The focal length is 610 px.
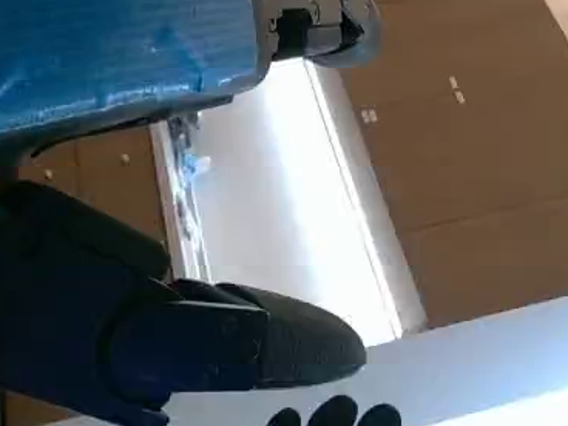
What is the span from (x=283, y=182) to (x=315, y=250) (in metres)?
0.317

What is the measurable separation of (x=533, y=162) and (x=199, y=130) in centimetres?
126.9

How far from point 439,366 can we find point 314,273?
1129 mm

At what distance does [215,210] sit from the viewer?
228.4 centimetres

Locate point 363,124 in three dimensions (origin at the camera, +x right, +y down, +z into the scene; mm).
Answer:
(268, -300, 2055)

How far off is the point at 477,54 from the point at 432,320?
101.7 cm

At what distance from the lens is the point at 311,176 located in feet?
7.631

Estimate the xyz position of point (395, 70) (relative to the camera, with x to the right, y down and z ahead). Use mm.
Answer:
(395, -505, 2154)

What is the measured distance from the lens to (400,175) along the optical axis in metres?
1.948

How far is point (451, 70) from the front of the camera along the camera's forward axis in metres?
2.139

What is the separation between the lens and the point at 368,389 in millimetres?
993

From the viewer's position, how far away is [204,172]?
2368 millimetres

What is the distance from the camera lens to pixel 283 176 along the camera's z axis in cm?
233.9

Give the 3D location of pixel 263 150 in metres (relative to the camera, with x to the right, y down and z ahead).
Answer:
(-0.083, -0.247, 2.404)

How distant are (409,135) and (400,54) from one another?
0.354 m

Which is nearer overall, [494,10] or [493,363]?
[493,363]

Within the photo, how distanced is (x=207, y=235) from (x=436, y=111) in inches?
36.16

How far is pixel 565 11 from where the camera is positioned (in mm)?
2755

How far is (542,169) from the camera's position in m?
1.912
